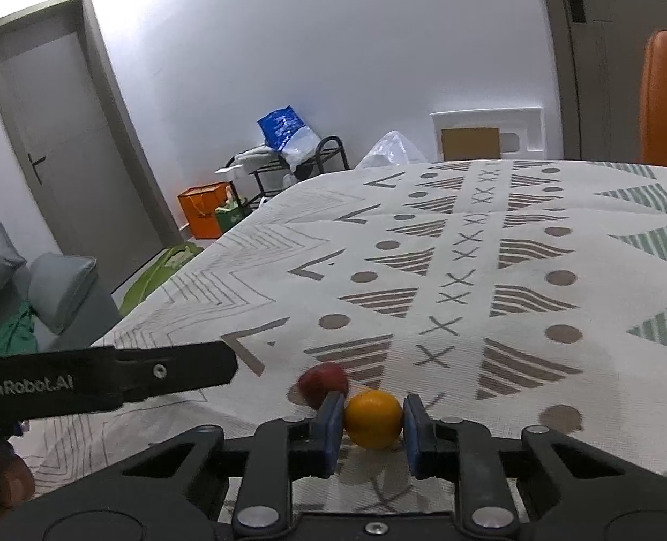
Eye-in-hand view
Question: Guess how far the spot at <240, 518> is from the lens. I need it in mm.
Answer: 53 mm

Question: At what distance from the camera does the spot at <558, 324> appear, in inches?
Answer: 6.8 in

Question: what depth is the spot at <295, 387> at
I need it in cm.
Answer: 19.8 cm

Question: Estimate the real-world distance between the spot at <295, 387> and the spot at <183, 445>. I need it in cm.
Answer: 12.0 cm

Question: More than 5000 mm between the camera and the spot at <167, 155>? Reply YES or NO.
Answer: NO

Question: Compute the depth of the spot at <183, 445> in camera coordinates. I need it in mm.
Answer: 80 mm

